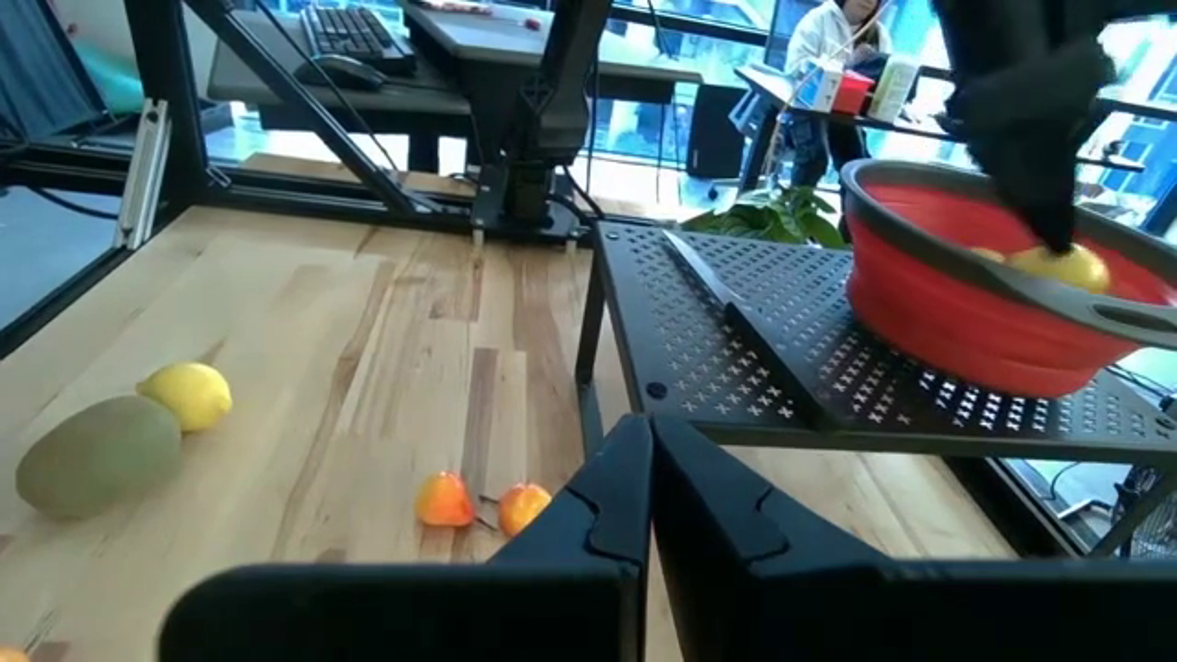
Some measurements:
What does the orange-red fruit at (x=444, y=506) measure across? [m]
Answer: Maybe 0.028 m.
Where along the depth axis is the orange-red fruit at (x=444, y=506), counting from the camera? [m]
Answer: Maybe 0.345 m.
